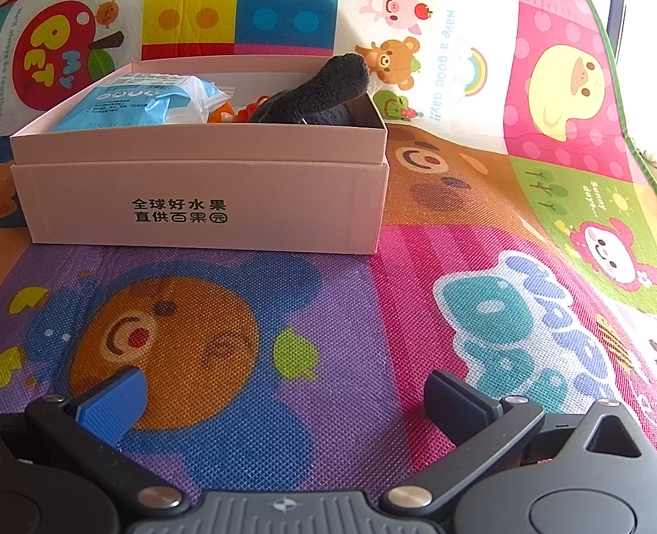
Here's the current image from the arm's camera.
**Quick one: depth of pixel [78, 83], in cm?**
The camera is 36.7 centimeters from pixel [78, 83].

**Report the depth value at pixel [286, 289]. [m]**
Roughly 0.197 meters.

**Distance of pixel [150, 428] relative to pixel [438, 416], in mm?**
Best guess: 98 millimeters.

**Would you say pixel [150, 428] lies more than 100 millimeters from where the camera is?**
yep

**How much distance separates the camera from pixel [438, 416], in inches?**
4.9 inches from the camera.

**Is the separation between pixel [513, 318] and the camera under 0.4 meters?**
yep

